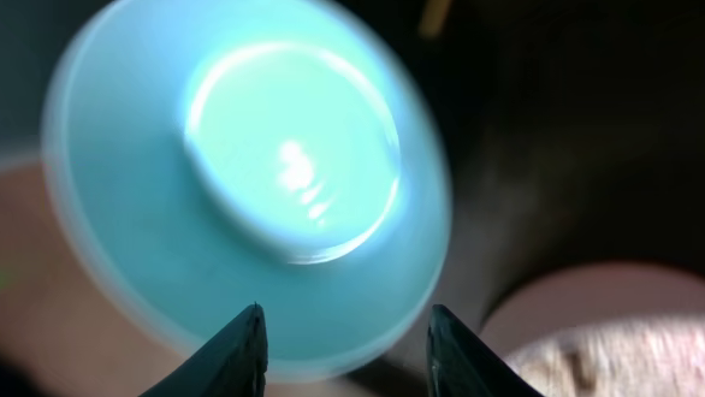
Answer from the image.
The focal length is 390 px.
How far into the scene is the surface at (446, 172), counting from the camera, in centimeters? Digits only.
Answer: 14.7
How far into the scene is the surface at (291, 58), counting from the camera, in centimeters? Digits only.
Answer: 14.1
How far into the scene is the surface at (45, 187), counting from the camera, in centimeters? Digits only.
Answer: 19.8
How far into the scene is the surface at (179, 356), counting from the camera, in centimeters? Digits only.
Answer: 22.2
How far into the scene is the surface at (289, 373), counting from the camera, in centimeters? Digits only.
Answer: 13.6
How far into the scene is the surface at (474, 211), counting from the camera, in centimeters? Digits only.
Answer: 15.1
